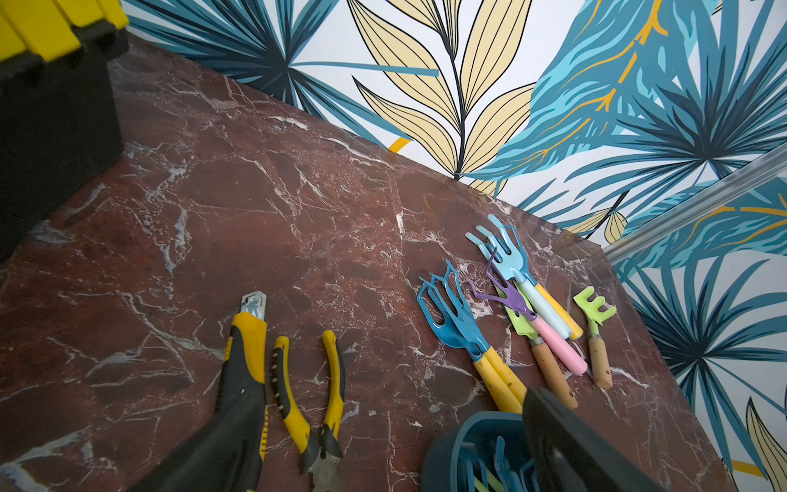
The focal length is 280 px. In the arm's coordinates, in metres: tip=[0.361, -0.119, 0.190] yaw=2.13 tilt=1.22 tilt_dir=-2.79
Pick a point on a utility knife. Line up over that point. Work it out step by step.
Utility knife: pixel (249, 341)
Spot straight below the gripper: (279, 451)
Gap right in the picture ≈ -0.044 m
Gap up in the picture ≈ 0.067 m
Picture right, in the arm's axes = (cos(yaw), sin(yaw)) = (cos(2.13), sin(2.13)) = (-0.531, 0.848)
Picture up, in the arm's axes = (-sin(yaw), cos(yaw)) = (-0.848, -0.531)
Move = gap right × picture right + gap up × picture up = -0.044 × (-0.531, 0.848) + 0.067 × (-0.848, -0.531) = (-0.033, -0.073) m
Target = tip + move = (0.361, -0.119) + (-0.033, -0.073) = (0.328, -0.192) m
Length of the move = √((-0.033)² + (-0.073)²) = 0.080 m
Lined up already (within 0.02 m)? 0.080 ≥ 0.02, so no
